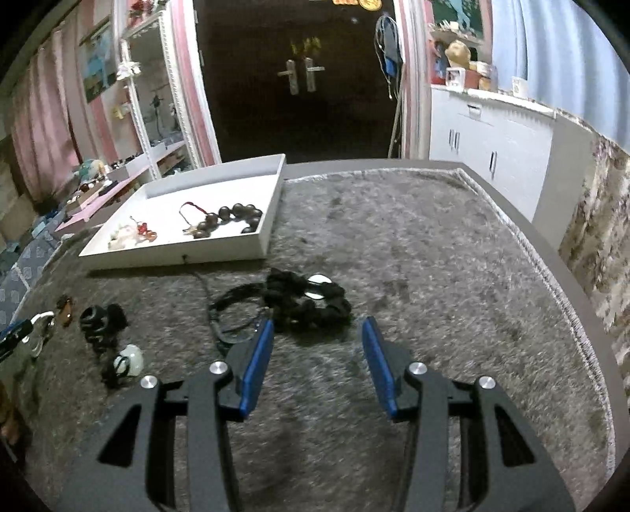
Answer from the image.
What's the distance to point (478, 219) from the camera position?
Approximately 0.267 m
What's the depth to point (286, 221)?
Approximately 0.301 m
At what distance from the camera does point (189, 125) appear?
Approximately 1.291 m
